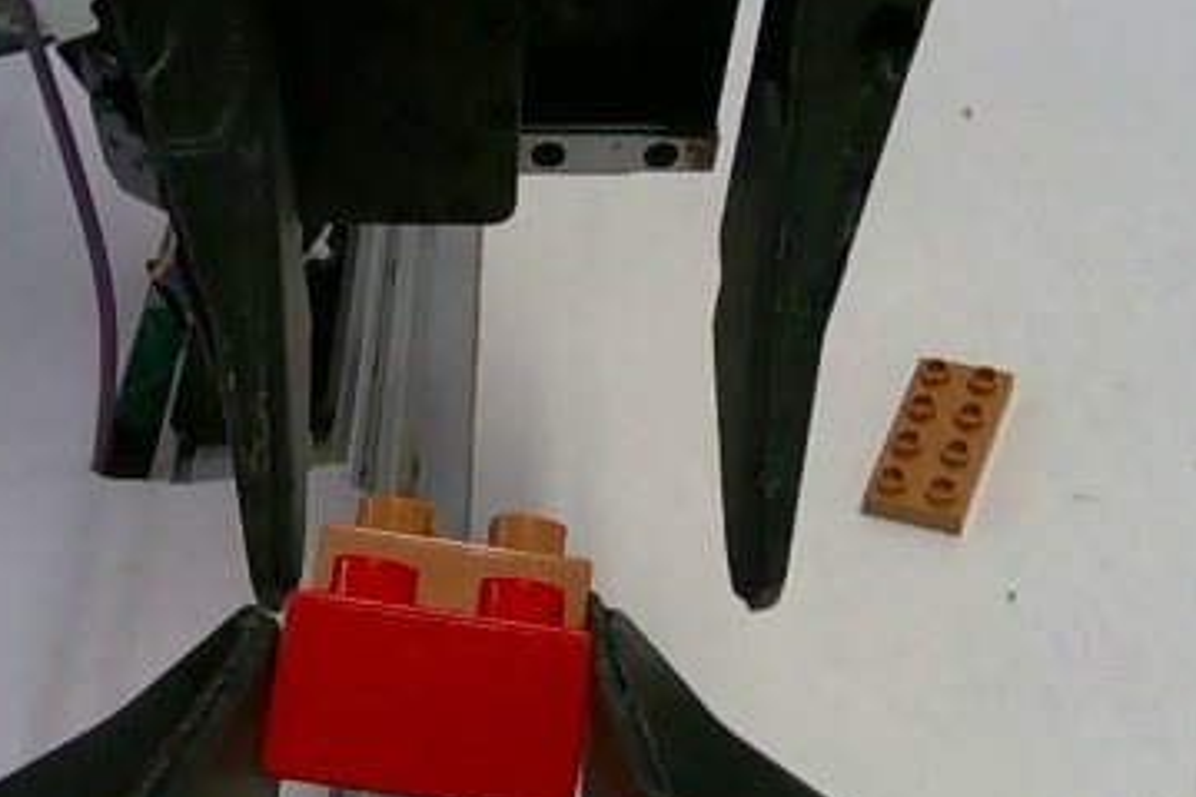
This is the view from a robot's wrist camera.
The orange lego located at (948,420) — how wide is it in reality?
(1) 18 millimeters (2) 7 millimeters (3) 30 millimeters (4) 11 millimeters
(3)
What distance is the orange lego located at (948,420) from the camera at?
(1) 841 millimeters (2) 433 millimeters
(2)
